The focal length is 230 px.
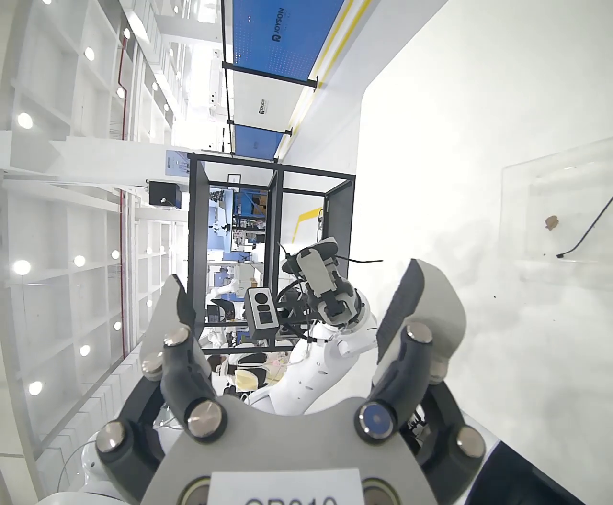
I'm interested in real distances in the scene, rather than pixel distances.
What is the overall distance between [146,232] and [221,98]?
3.036 meters

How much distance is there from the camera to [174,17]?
3507 mm

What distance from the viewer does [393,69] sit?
1.609ft

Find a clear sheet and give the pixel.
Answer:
(517, 192)

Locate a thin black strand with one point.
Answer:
(586, 232)

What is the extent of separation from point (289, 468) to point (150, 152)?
140.38 inches

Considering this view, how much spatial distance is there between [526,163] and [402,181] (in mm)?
215

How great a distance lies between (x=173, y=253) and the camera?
518.7cm

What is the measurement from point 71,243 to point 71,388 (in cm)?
197.6

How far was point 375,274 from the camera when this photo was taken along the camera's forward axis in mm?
511

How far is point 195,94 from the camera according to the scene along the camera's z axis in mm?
4606

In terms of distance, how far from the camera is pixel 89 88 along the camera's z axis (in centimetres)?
292.7

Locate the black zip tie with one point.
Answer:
[366,261]

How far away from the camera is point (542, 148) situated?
0.219 meters

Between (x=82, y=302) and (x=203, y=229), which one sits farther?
(x=82, y=302)

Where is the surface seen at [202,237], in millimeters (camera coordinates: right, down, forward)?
(-432, -23, 1007)

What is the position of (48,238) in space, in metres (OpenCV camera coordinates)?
(-3.040, -0.052, 2.569)

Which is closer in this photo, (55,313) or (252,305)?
(252,305)

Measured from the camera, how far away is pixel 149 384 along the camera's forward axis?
70 mm

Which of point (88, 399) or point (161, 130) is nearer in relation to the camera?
point (88, 399)
